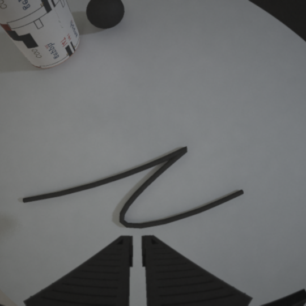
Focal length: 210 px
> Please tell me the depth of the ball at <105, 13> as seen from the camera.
Approximately 171 millimeters.
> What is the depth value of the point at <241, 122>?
Maybe 193 millimeters.
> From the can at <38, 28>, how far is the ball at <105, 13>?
Somewhere around 72 millimeters.
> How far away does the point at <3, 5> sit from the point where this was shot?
I'd say 93 millimeters.
